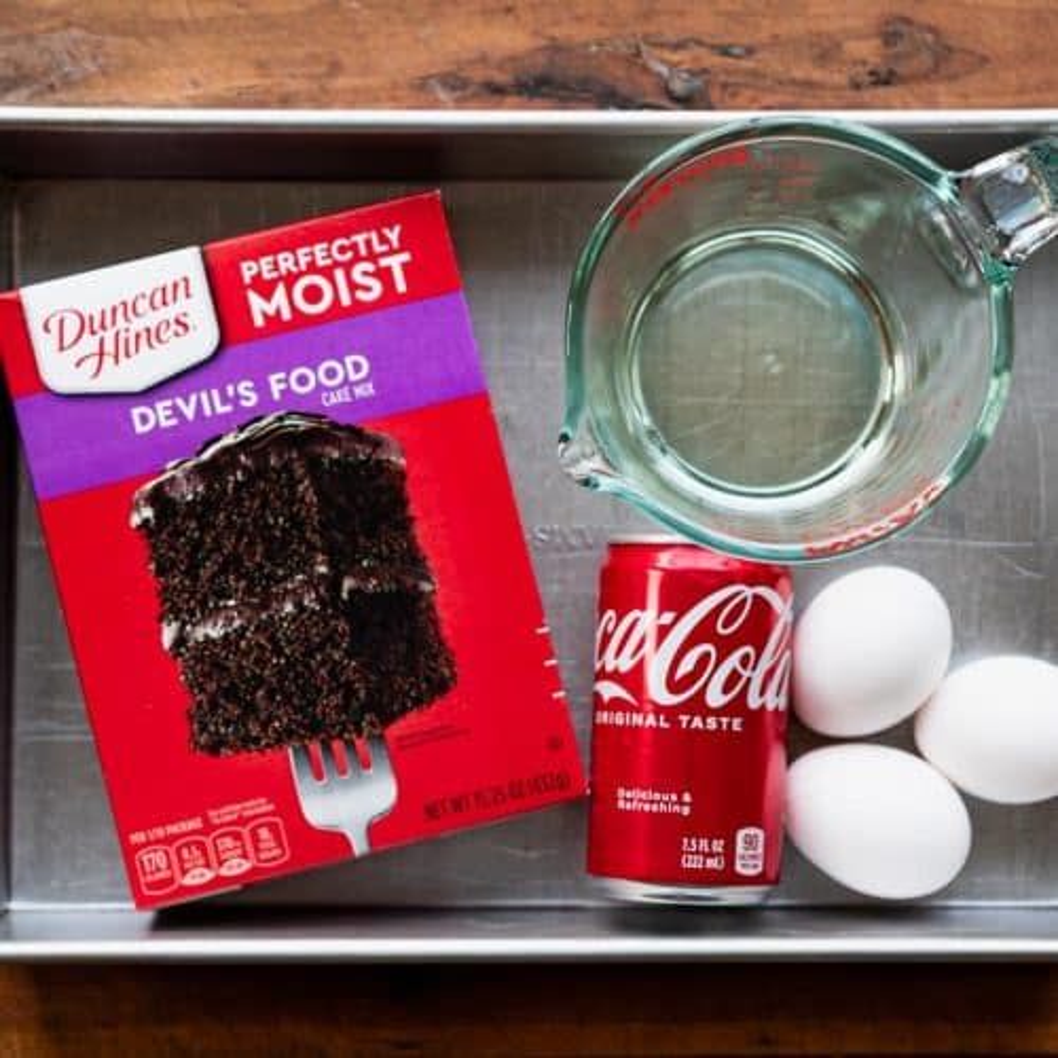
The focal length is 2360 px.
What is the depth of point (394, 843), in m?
0.71
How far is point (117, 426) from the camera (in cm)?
70.2
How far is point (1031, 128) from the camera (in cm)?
69.4
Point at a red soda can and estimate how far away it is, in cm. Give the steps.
Location: (690, 722)
Edge pixels: (686, 900), (690, 544)
Apparent span = √((690 - 686)² + (900 - 544)²) = 356 px
Real span ≈ 10.4 cm
Distance from the camera = focal length · real span / apparent span = 2360 · 10.4 / 356 = 68.9 cm
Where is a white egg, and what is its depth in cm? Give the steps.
Location: (877, 819)
Edge pixels: (788, 777), (965, 860)
Apparent span = √((965 - 788)² + (860 - 777)²) = 195 px
Real span ≈ 5.8 cm
Distance from the camera = focal length · real span / apparent span = 2360 · 5.8 / 195 = 70.2 cm
